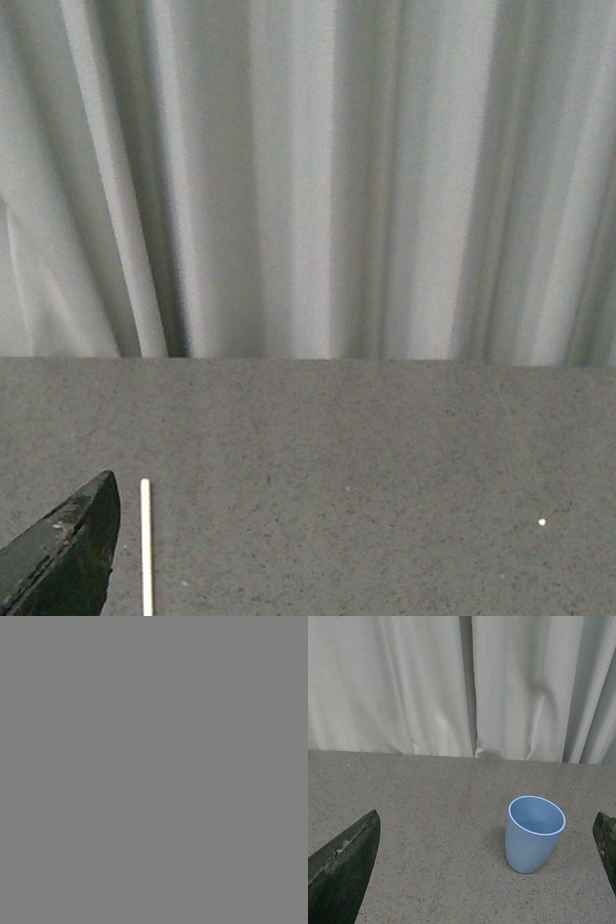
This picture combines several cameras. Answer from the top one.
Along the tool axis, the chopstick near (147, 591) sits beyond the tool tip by 205 mm.
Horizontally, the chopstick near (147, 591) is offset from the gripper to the left.
